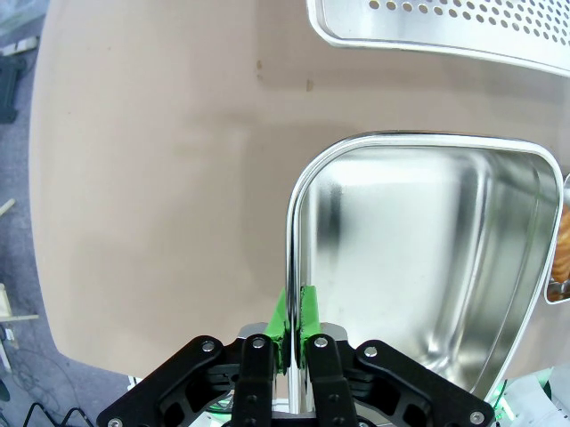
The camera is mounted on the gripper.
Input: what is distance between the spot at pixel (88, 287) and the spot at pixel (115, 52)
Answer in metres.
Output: They're about 0.306 m apart.
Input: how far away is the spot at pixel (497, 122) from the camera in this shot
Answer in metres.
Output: It's roughly 0.329 m from the lens.
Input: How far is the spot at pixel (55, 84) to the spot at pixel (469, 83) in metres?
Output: ~0.522 m
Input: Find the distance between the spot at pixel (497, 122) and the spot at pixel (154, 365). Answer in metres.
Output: They're about 0.562 m apart.
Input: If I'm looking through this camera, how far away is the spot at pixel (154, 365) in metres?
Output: That's 0.401 m.
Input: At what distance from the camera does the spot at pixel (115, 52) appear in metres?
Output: About 0.314 m.
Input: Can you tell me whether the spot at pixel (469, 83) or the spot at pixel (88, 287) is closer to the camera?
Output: The closer one is the spot at pixel (469, 83).
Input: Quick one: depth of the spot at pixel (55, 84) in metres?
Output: Roughly 0.320 m.
